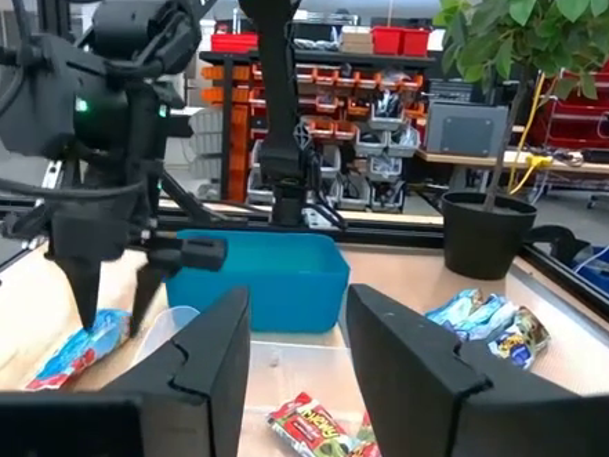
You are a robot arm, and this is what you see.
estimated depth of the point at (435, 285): 0.58 m
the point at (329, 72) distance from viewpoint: 2.09 m
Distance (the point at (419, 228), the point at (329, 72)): 1.54 m
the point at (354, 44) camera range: 2.03 m
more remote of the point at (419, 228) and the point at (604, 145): the point at (604, 145)
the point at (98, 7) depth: 0.32 m
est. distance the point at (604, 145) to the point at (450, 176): 1.93 m
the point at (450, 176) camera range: 2.27 m
